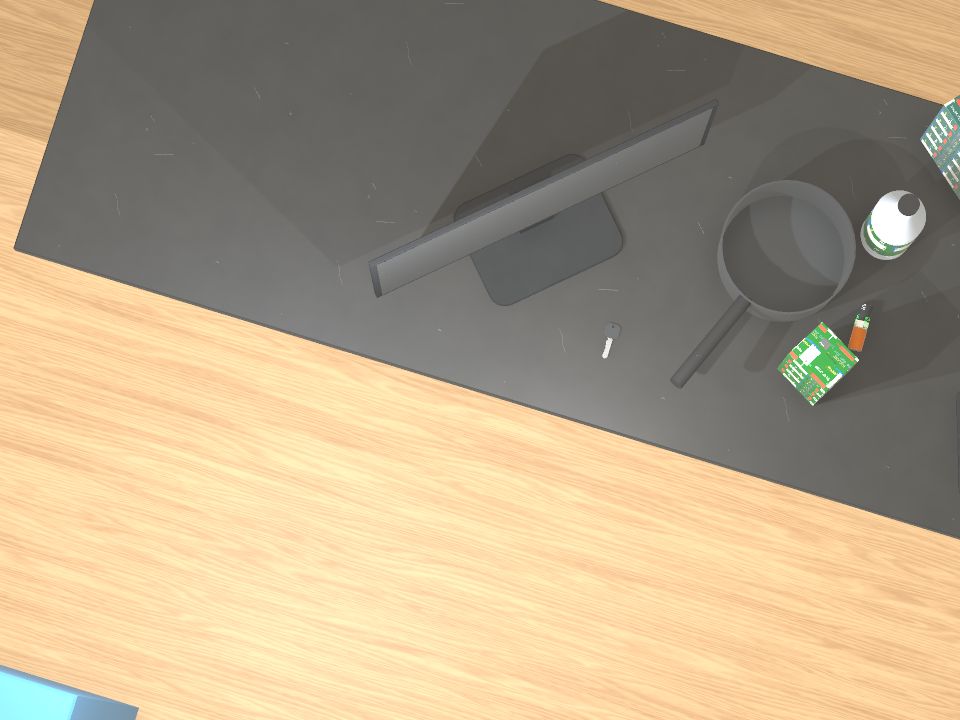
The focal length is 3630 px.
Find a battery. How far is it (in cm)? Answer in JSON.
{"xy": [860, 327], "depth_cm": 543.7}
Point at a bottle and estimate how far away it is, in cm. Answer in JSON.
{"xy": [893, 225], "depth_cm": 525.3}
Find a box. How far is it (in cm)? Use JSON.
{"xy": [817, 363], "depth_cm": 525.4}
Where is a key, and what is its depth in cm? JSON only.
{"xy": [610, 336], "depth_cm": 545.2}
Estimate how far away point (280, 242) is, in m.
5.472
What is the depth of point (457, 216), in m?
5.466
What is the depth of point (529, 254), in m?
5.460
